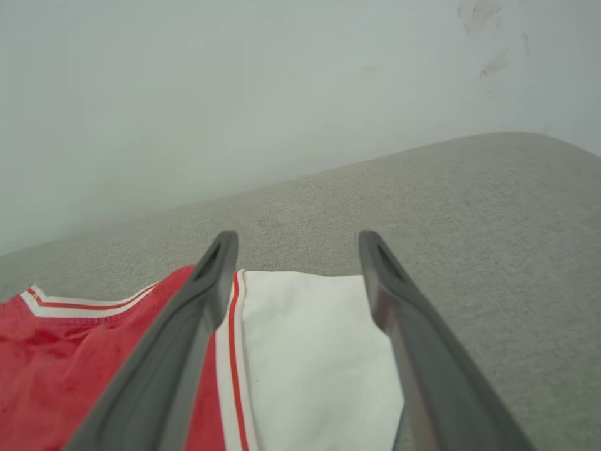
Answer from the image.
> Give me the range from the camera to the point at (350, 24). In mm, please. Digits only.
437
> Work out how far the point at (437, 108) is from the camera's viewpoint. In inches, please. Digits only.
20.4
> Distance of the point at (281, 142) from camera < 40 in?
Yes.
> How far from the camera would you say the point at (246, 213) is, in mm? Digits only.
331
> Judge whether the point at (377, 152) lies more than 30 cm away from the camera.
Yes.
